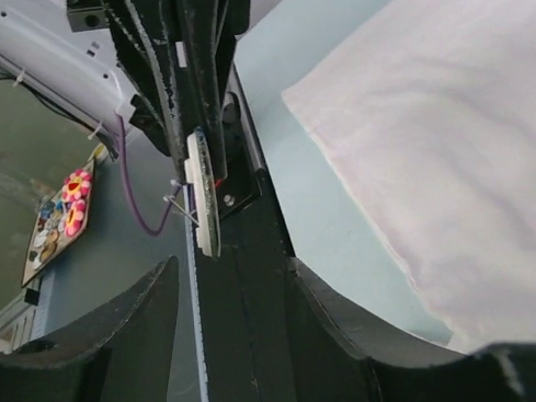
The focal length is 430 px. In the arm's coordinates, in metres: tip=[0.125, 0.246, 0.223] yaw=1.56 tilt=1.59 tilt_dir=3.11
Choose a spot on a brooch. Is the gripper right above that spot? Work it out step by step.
Brooch: at (204, 194)
Going straight down, the gripper lands at: (441, 401)
Gap right in the picture ≈ 0.012 m (measured in the arm's xy plane; from this camera angle, the point appears left of the landing spot)
Gap up in the picture ≈ 0.006 m
Picture right, in the arm's axes = (cos(yaw), sin(yaw)) = (cos(1.56), sin(1.56)) = (0.011, 1.000)
Picture up, in the arm's axes = (-sin(yaw), cos(yaw)) = (-1.000, 0.011)
Move = gap right × picture right + gap up × picture up = 0.012 × (0.011, 1.000) + 0.006 × (-1.000, 0.011) = (-0.006, 0.012) m
New position = tip + move = (0.125, 0.246) + (-0.006, 0.012) = (0.119, 0.258) m
Distance to move = √((-0.006)² + 0.012²) = 0.013 m
Lined up (within 0.02 m)? 0.013 < 0.02, so yes
